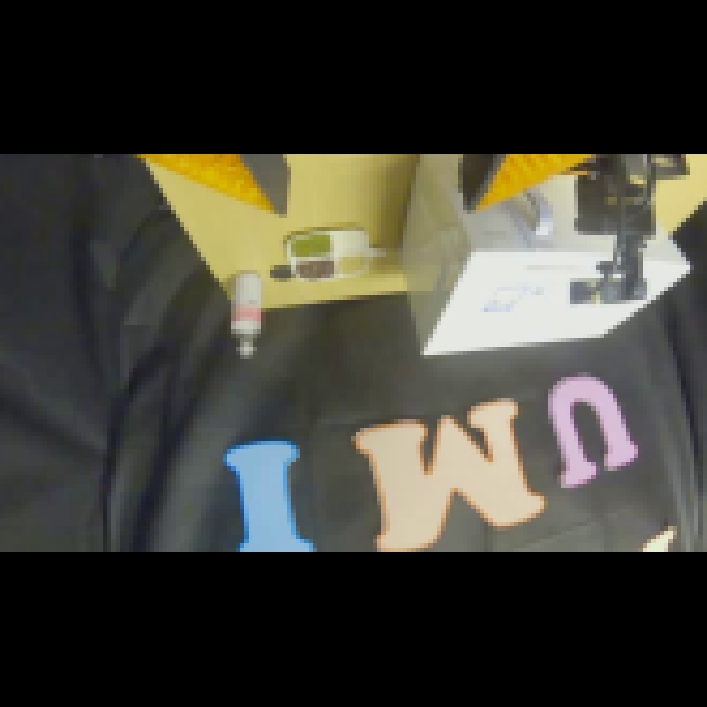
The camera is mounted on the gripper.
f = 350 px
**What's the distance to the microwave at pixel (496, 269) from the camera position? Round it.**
about 35 cm

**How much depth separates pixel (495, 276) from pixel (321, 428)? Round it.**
about 31 cm

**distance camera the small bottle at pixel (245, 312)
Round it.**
about 62 cm

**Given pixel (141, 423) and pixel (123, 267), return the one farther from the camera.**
pixel (123, 267)

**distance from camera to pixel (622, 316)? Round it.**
about 52 cm

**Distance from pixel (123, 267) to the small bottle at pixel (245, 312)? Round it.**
about 54 cm

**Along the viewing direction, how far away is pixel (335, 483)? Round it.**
about 62 cm

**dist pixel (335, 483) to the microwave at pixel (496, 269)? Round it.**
about 51 cm

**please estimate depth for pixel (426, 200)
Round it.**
about 43 cm

